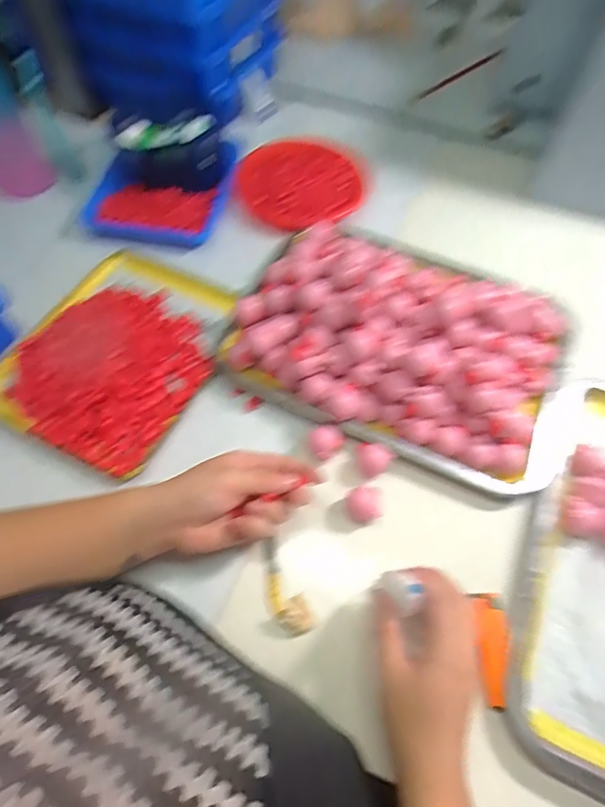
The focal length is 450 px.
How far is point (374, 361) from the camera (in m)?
0.434
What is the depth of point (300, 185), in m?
0.610
